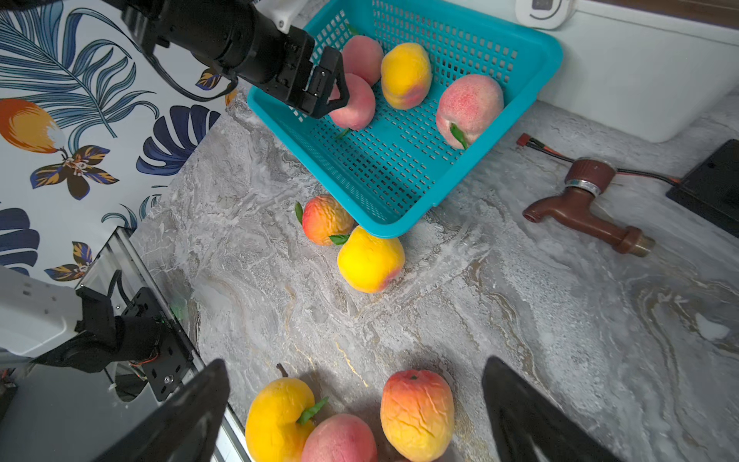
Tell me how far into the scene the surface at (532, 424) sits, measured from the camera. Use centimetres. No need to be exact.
7 centimetres, roughly.
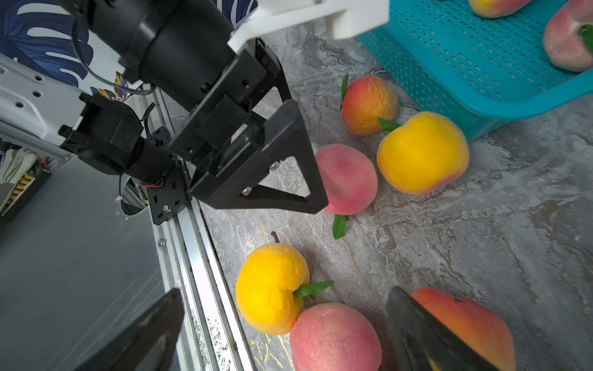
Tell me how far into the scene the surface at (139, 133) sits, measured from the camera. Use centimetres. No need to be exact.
33 centimetres, roughly.
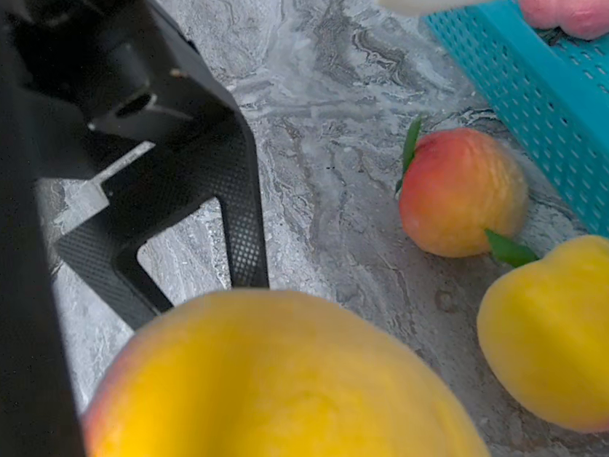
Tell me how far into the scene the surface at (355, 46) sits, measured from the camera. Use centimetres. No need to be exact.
42 centimetres, roughly.
